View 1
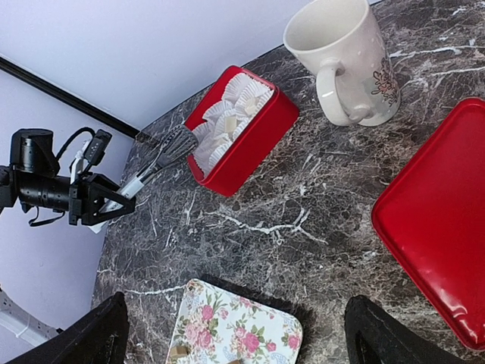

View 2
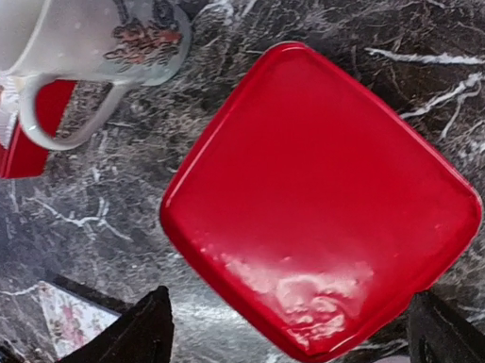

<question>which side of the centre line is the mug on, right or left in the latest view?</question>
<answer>left</answer>
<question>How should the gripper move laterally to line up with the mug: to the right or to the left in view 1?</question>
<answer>right</answer>
